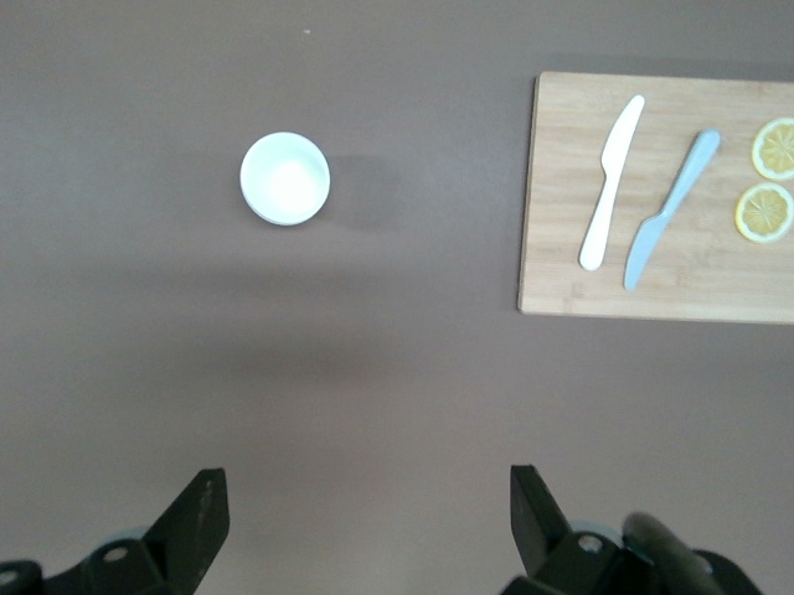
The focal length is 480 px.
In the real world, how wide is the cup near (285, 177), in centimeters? 7.8 cm
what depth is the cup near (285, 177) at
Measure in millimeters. 436 mm
